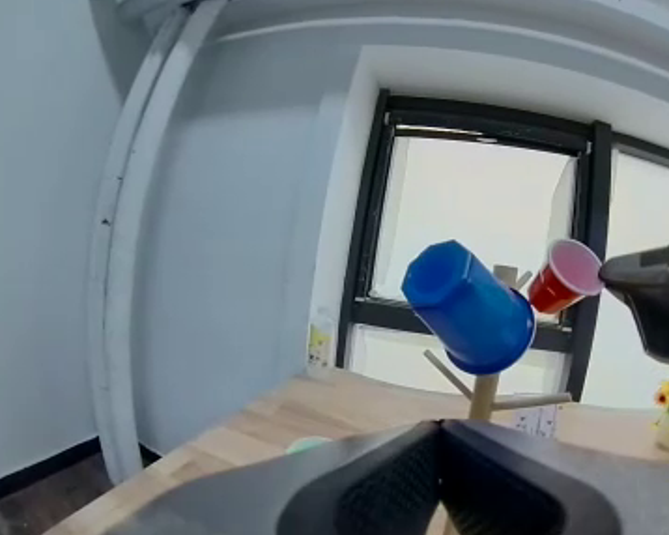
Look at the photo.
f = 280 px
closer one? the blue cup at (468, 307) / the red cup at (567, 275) the blue cup
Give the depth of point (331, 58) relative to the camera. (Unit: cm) around 87.4 cm
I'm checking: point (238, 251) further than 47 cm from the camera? yep
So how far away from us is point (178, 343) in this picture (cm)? around 106.8 cm
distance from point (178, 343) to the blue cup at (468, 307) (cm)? around 117.9 cm
